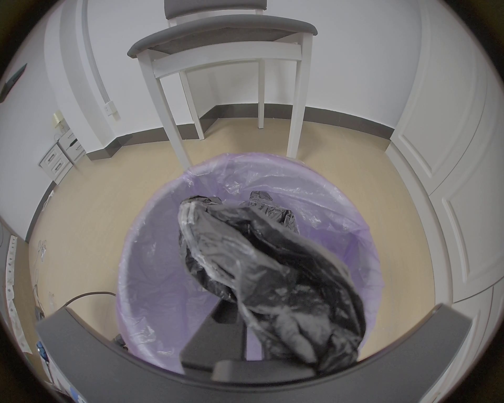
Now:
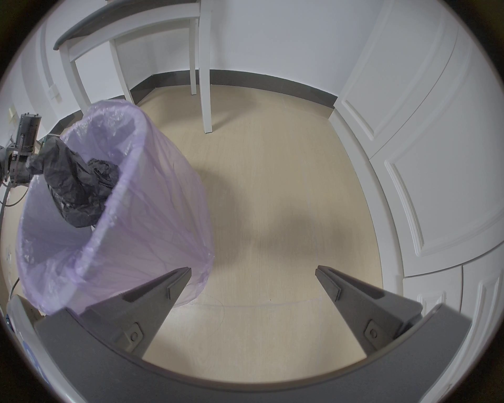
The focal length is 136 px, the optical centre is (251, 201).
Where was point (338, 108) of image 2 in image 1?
[395, 142]
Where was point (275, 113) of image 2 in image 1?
[341, 149]
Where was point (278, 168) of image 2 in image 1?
[357, 209]
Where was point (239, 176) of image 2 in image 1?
hidden
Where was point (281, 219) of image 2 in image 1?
hidden
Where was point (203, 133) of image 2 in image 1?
hidden
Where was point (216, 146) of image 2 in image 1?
hidden
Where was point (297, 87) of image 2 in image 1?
[353, 120]
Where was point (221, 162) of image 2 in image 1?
hidden
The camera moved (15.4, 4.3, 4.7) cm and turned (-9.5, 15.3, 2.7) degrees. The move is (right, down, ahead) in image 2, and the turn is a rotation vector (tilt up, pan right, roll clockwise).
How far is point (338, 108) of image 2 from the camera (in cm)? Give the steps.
Same point in image 1: (395, 142)
Lens distortion: too large to triangulate
Estimated depth ≈ 51.9 cm
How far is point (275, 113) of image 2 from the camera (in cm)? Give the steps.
Same point in image 1: (341, 149)
Lens distortion: too large to triangulate
Estimated depth ≈ 55.3 cm
